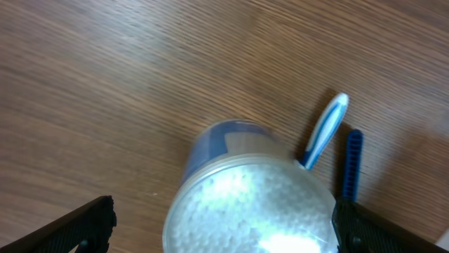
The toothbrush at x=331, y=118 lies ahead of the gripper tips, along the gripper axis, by 81 millimetres.
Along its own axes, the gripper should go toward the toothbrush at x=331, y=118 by 78 millimetres to the right and 5 millimetres up.
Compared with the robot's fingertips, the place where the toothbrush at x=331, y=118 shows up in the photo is higher.
